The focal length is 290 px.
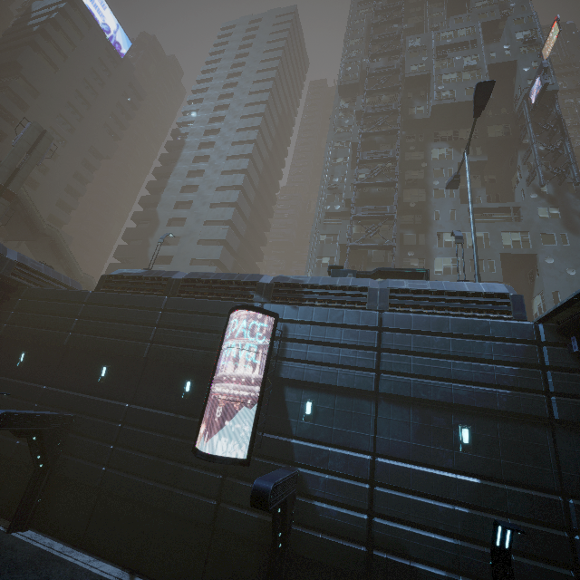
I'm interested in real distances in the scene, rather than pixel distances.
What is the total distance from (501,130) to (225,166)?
35.3 meters

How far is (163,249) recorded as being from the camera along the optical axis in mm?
38875

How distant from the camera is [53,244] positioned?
115 ft

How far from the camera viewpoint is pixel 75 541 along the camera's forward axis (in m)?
12.8

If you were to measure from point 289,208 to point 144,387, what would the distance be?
65.7m

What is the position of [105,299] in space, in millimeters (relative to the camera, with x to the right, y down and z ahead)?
(-11556, 596, 18172)

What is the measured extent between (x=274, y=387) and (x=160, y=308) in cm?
828

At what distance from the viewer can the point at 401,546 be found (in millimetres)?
9867

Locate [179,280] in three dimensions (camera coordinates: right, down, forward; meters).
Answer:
(-6.73, -0.58, 17.73)

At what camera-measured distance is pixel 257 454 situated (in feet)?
40.3

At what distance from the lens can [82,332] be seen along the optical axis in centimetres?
1755

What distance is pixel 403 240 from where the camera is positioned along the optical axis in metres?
30.6

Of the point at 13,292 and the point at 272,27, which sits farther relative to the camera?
the point at 272,27

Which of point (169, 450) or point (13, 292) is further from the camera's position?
point (13, 292)

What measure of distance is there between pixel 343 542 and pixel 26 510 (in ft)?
47.2

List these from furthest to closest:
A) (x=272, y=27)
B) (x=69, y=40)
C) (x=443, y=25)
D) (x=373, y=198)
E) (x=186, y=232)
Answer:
(x=272, y=27)
(x=69, y=40)
(x=443, y=25)
(x=186, y=232)
(x=373, y=198)

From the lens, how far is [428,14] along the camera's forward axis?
4559 cm

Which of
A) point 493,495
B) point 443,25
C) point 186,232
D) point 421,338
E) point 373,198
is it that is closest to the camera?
point 493,495

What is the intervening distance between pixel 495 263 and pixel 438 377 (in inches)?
834

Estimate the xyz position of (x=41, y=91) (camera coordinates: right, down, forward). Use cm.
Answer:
(-3745, -2981, 4366)

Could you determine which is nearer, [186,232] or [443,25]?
[186,232]

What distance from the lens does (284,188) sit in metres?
79.3

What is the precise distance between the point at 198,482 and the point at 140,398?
5.33 metres
